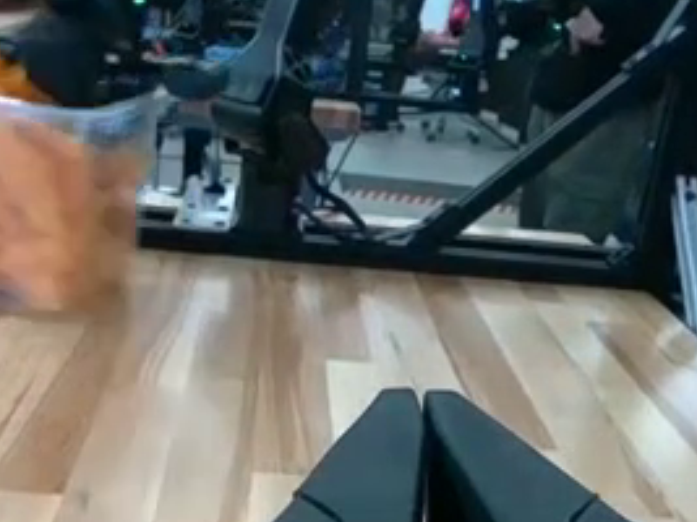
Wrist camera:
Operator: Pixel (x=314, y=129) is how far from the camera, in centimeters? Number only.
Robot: 73.3
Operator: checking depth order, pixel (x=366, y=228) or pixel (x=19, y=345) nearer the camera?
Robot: pixel (x=19, y=345)
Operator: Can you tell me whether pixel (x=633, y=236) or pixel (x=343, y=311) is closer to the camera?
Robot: pixel (x=343, y=311)
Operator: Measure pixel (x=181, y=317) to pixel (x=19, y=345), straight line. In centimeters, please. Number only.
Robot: 11.9
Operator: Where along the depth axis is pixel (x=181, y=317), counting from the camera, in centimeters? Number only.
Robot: 62.0
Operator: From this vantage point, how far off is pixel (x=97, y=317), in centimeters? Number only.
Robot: 60.2
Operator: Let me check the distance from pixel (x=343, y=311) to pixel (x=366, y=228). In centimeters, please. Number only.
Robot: 14.9
